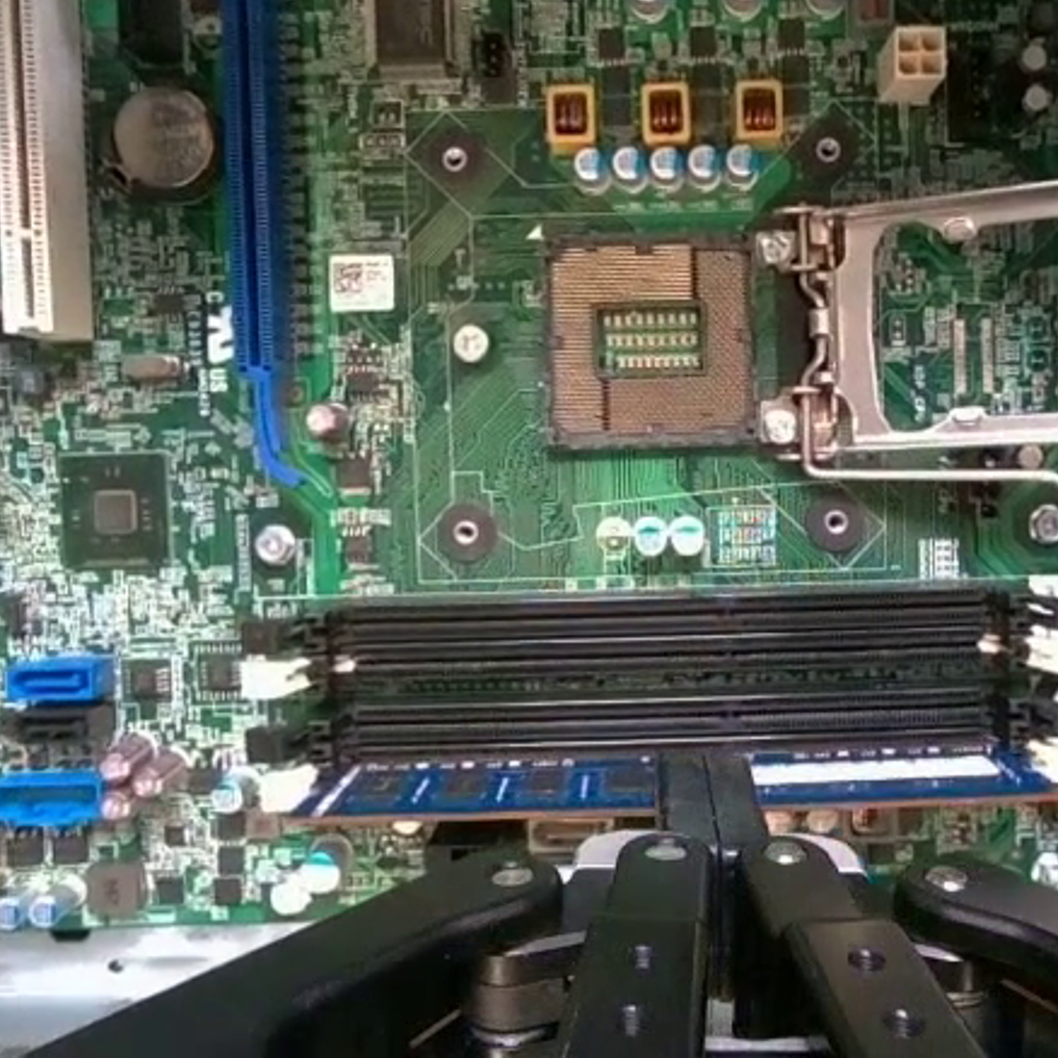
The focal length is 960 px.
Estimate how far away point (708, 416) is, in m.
0.193
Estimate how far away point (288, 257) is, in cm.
19.2
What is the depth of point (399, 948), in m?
0.094
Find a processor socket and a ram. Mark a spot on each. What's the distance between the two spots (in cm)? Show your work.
Processor socket: pixel (636, 339), depth ≈ 19.3 cm
Ram: pixel (493, 791), depth ≈ 17.6 cm
Difference across the image ≈ 9.0 cm
Depth difference = 19.3 - 17.6 = 1.7 cm
Distance = sqrt(difference across the image^2 + depth difference^2) = sqrt(9.0^2 + 1.7^2) = 9.2 cm
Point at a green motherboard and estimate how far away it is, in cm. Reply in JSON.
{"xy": [469, 481], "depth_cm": 19.5}
